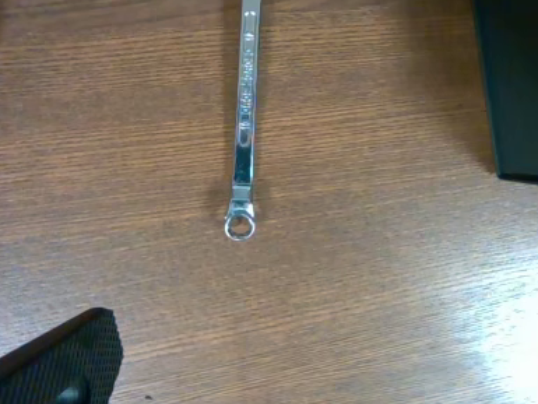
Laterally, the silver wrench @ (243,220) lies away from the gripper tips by 1.9 in to the left.
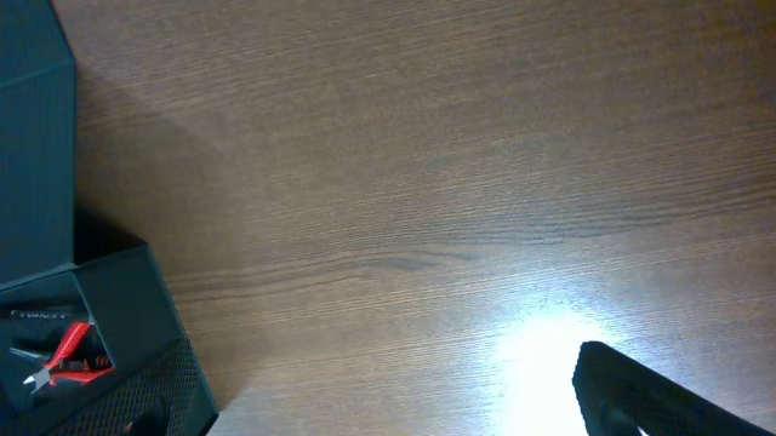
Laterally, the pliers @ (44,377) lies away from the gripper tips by 12.1 in to the left.
